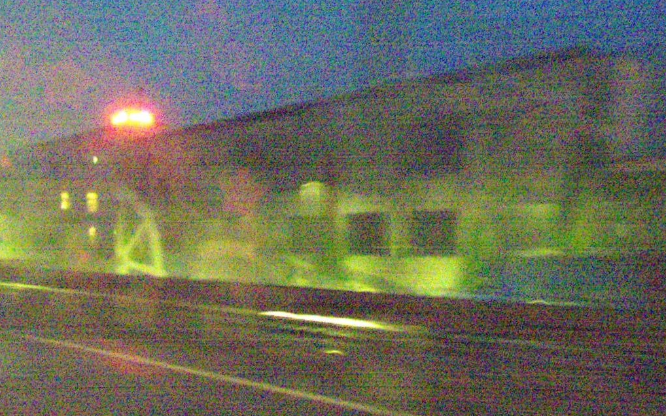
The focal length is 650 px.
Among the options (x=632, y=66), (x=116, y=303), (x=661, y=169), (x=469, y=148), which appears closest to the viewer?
(x=116, y=303)

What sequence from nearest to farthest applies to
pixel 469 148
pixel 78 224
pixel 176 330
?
pixel 176 330
pixel 469 148
pixel 78 224

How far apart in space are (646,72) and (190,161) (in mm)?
32394

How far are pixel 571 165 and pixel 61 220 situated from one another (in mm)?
52747

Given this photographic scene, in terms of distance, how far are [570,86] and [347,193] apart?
14481mm

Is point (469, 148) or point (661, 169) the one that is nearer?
point (661, 169)

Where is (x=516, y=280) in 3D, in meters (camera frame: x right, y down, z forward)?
(8.40, 3.26, 30.91)

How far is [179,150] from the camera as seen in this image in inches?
2073

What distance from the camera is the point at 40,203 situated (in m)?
71.2

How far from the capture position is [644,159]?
30428 mm

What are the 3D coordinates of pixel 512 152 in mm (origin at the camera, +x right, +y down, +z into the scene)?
(9102, -2733, 34348)

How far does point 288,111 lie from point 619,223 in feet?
75.5

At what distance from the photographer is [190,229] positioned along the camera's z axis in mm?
51757

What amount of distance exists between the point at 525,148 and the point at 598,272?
785 centimetres

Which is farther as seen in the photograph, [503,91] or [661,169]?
[503,91]

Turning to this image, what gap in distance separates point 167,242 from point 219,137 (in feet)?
35.4

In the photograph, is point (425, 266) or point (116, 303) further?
point (425, 266)

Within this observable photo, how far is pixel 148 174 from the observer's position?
183 ft

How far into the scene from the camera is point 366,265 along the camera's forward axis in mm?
40508

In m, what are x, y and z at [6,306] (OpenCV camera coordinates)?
(-6.06, 1.77, 11.62)

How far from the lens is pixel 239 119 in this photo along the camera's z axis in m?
48.7

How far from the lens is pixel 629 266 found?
90.9 feet

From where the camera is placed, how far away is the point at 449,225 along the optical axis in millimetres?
36867
